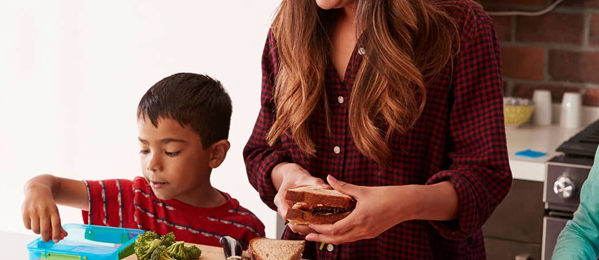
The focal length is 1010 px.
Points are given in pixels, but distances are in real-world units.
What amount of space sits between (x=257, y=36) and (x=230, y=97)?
0.18 meters

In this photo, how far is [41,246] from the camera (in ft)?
5.86

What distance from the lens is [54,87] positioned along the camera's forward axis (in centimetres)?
293

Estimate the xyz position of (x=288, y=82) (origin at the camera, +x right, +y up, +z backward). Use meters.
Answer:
(-0.02, 0.09, -1.86)

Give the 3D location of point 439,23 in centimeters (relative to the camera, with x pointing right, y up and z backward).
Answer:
(25, 19, -179)

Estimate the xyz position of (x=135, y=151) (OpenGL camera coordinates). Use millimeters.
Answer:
(-465, -61, -2850)

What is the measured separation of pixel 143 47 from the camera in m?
2.80

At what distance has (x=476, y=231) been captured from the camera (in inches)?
75.6

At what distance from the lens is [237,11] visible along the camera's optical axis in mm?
2658

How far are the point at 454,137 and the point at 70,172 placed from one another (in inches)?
58.2

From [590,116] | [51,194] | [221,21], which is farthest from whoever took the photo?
[590,116]

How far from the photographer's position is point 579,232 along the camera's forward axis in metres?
1.88

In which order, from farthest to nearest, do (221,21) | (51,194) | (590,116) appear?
(590,116)
(221,21)
(51,194)

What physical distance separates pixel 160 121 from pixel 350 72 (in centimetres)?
43

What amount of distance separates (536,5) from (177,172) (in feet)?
5.78

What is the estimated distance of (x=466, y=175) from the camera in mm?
1736

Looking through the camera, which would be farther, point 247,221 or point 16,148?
point 16,148

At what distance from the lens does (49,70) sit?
2934mm

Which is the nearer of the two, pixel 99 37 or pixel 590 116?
pixel 99 37

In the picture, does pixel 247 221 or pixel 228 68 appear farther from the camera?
pixel 228 68

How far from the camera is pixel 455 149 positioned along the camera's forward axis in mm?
1855

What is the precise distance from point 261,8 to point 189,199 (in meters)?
0.69

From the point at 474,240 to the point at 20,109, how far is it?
1.61m
